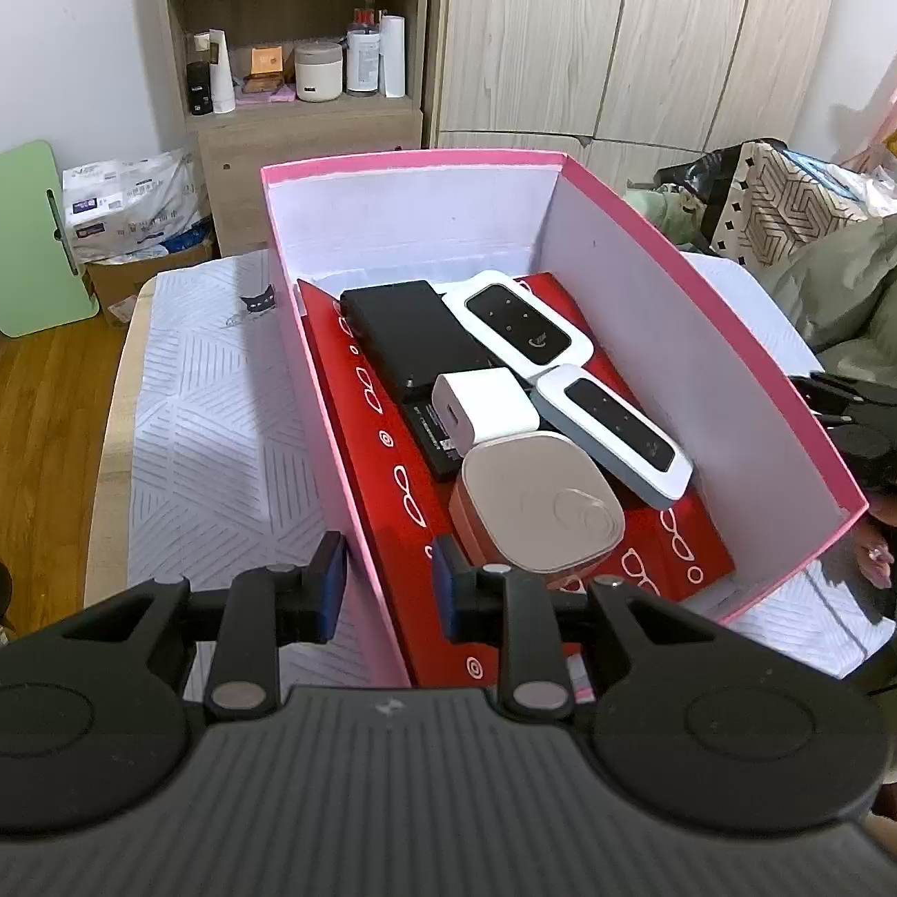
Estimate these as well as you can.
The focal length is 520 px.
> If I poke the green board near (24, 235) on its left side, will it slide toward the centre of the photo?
Yes
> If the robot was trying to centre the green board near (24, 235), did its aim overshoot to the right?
Yes
